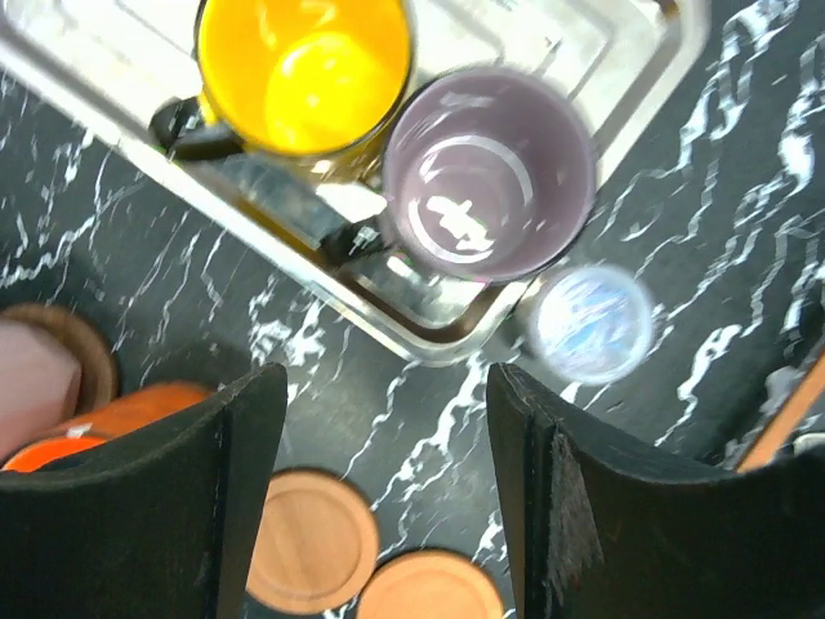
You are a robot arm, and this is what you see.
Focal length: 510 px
<question>So in this shot, is the purple cup located at <487, 173> right or left of the yellow cup located at <307, 76>?</question>
<answer>right</answer>
<question>In relation to the rectangular steel tray located at <105, 61>, is the purple cup located at <487, 173> right or left in the image?</question>
<answer>right</answer>
<question>If we drive the gripper forward 70 millimetres, do the fingertips go past the point where they'd be even with the purple cup located at <487, 173>?</question>
<answer>No</answer>
<question>To be placed on the yellow cup located at <307, 76>, does the purple cup located at <487, 173> have to go down or up in the frame?</question>
<answer>up</answer>
